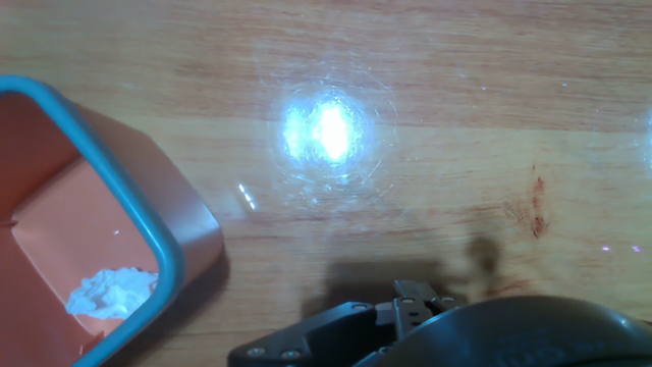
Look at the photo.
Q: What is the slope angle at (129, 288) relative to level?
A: about 4°
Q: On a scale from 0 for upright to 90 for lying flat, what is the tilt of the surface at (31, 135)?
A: about 0°
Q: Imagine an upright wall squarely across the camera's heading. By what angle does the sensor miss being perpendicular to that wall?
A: about 1°
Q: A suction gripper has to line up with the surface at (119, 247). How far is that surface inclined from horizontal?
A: about 0°
